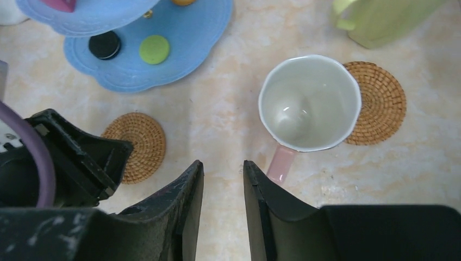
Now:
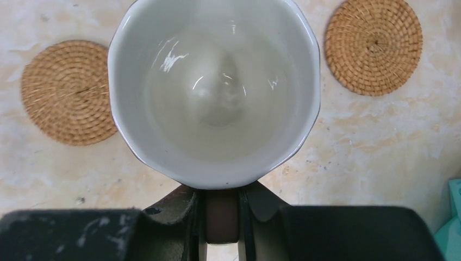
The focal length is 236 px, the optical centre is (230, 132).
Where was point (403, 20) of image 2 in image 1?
[381, 80]
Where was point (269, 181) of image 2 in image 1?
hidden
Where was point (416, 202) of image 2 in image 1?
hidden
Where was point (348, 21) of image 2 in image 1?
hidden
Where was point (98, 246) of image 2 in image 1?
on the gripper
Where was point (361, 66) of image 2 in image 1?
hidden
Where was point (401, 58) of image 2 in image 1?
[387, 110]
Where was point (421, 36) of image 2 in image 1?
[401, 90]
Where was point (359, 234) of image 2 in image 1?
on the gripper
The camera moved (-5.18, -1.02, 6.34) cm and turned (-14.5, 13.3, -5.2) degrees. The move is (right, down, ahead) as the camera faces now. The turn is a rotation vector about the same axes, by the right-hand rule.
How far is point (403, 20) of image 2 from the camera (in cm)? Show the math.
Match in image 1: (381, 80)
Lens distortion: small
Without the rotation = (381, 80) rotated by (14.5, -13.3, 5.2) degrees = (327, 34)
Disparity in x = 327 - 403 = -76 px
Pixels from centre = 327 - 230 = 97 px
Depth = (focal length * move right - pixels from centre * move ahead) / disparity = (236 * (-5.18) - 97 * 6.34) / (-76) = (-1222.48 - 614.98) / (-76) = -1837.46 / (-76) = 24.2 cm
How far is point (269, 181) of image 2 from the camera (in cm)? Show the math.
Match in image 1: hidden, so can't triangulate
Estimated depth ≈ 25.0 cm
